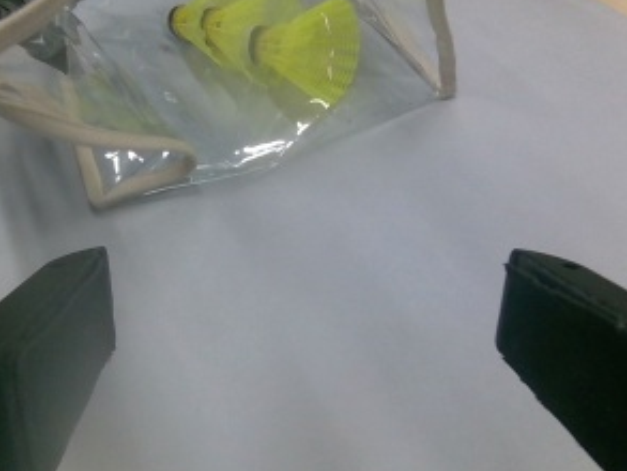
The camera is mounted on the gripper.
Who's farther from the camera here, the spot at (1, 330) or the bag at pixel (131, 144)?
The bag at pixel (131, 144)
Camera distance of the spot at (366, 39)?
35.4 cm
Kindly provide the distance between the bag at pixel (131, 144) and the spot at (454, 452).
20.1 cm
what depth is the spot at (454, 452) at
20.1 cm
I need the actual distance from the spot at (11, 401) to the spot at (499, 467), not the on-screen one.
19.7 cm
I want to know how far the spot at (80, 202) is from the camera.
27.6 cm
